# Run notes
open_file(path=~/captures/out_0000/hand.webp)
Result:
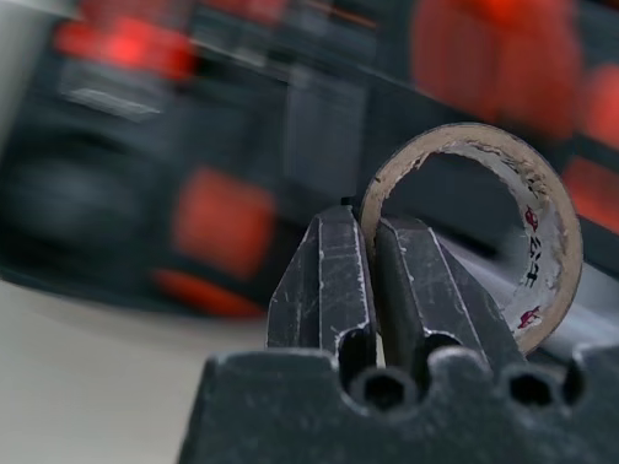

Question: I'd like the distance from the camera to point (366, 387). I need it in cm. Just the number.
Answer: 6.4

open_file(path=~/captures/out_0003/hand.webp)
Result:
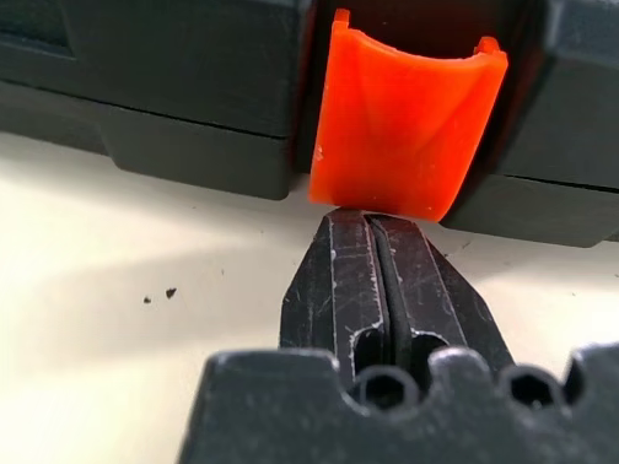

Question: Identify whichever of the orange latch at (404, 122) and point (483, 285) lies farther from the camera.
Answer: point (483, 285)

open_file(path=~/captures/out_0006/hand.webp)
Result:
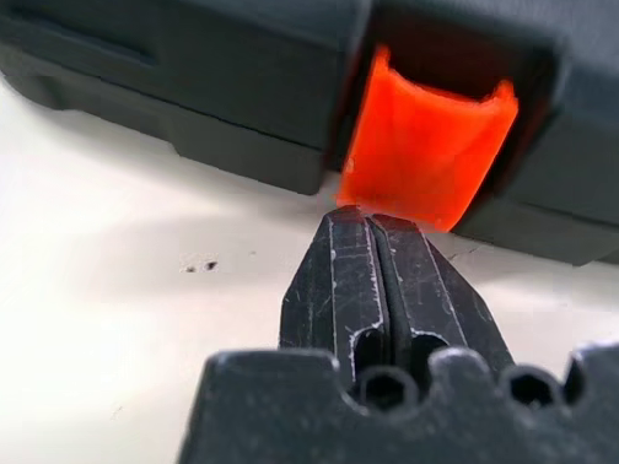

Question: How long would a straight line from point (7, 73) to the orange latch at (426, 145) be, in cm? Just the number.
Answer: 10.1

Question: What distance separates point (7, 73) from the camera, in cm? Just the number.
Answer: 11.8

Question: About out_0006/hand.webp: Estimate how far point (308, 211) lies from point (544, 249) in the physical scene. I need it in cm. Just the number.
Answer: 6.1

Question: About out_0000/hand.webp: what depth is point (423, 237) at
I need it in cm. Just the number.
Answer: 8.7

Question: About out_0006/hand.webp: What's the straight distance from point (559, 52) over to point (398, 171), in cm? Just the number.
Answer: 3.6

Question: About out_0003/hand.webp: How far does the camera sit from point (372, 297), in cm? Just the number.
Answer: 6.8

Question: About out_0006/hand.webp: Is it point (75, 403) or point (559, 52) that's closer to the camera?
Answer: point (559, 52)

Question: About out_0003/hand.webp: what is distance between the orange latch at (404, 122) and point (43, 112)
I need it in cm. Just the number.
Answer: 7.0

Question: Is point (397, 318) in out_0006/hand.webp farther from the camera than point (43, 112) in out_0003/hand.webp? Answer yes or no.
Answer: no

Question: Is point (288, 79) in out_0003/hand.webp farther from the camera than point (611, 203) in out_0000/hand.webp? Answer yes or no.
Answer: no

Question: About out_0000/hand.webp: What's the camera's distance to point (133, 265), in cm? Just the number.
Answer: 16.7

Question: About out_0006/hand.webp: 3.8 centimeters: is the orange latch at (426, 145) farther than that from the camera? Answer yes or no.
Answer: yes

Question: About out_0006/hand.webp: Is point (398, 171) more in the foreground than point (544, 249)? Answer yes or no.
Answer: yes

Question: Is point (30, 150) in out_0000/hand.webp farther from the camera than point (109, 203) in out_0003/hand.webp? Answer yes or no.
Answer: yes

